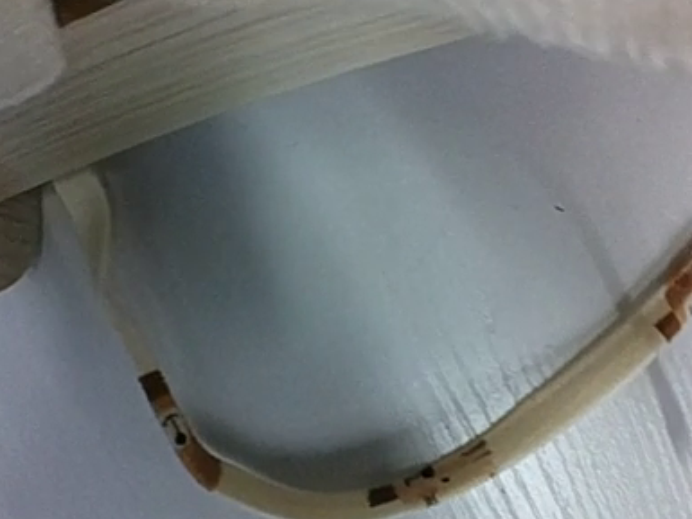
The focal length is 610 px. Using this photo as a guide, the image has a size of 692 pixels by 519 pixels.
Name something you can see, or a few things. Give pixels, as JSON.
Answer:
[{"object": "thin printed tie", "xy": [360, 491]}]

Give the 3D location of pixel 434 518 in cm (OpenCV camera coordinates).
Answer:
(2.1, 6.1, 13.5)

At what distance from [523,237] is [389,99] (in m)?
0.046

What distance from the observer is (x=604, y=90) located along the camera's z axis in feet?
0.477

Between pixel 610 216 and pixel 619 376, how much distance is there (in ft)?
0.128

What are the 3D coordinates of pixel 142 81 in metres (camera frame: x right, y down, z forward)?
(-0.030, -0.027, 0.086)

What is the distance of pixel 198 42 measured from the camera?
79 millimetres

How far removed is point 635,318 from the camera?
139mm

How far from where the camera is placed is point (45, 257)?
143 mm

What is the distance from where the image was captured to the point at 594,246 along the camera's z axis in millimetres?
141

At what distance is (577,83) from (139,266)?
119 mm

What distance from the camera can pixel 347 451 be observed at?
137 mm

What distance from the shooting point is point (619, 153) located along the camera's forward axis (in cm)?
14.4

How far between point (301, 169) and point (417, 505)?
8.3 cm

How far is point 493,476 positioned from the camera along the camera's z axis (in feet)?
0.444
